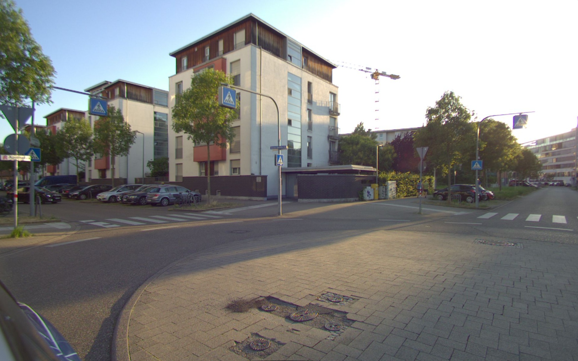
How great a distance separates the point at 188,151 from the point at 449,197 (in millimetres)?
24701

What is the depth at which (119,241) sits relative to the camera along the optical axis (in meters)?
8.88

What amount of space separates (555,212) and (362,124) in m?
37.2

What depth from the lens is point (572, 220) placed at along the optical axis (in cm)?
1441

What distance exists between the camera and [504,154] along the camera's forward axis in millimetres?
29998

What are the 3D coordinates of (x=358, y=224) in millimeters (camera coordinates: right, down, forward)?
(3235, 1926, 13078)

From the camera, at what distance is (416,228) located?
1162cm

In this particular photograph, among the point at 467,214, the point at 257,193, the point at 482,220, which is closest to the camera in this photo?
the point at 482,220

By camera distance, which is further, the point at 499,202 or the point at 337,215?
the point at 499,202

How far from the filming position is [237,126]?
2546cm

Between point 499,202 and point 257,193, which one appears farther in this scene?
point 499,202

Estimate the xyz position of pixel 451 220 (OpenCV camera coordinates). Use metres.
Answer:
(8.09, 1.96, 14.56)

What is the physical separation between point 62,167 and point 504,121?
68831mm

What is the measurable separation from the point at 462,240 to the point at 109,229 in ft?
38.7

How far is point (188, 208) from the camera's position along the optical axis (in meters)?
19.2

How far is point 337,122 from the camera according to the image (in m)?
35.7

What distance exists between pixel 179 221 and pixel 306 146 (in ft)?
62.9

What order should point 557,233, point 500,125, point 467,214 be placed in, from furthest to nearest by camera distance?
point 500,125, point 467,214, point 557,233

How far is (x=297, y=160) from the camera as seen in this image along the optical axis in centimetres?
3028

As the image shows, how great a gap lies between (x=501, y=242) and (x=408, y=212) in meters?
8.95

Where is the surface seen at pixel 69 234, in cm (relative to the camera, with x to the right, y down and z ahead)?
(-699, 175, 977)

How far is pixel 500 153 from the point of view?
29.7 metres
